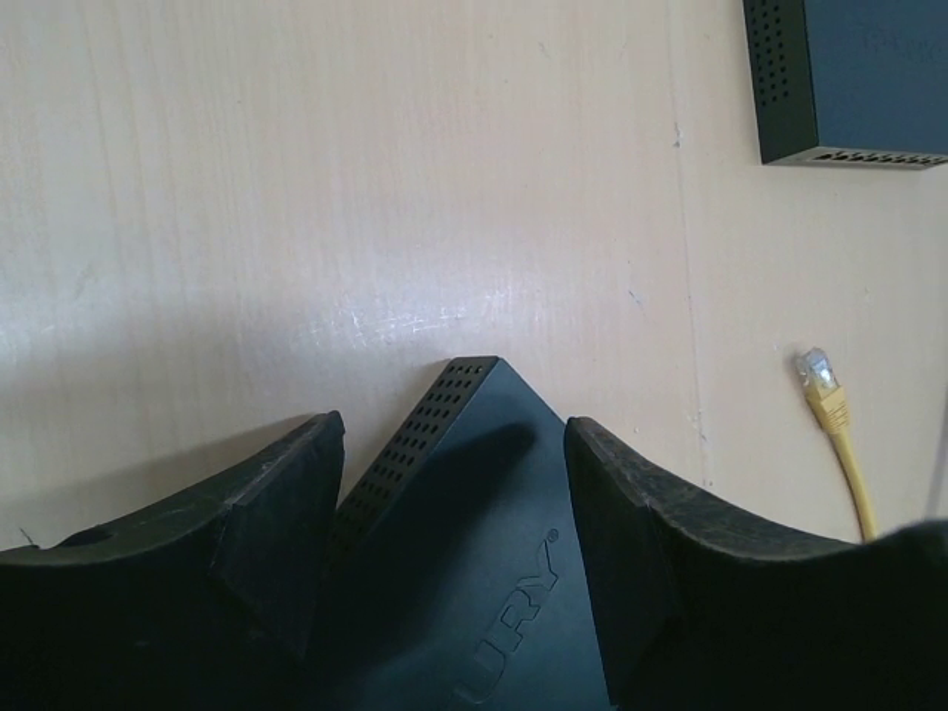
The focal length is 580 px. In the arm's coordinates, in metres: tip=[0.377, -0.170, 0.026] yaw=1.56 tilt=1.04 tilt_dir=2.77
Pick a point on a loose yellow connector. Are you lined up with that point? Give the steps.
Loose yellow connector: pixel (815, 378)
Going straight down, the gripper lands at: (455, 426)
Offset right in the picture: about 0.199 m
Offset up in the picture: about 0.013 m
Picture right, in the arm's axes = (cos(yaw), sin(yaw)) = (cos(1.56), sin(1.56)) = (0.011, 1.000)
Picture up, in the arm's axes = (-sin(yaw), cos(yaw)) = (-1.000, 0.011)
Move = offset right * picture right + offset up * picture up = 0.199 * (0.011, 1.000) + 0.013 * (-1.000, 0.011) = (-0.011, 0.199) m
Target = tip + move = (0.377, -0.170) + (-0.011, 0.199) = (0.366, 0.029) m
Distance to move = sqrt((-0.011)^2 + 0.199^2) = 0.199 m
Lined up (within 0.02 m)? 0.199 >= 0.02, so no
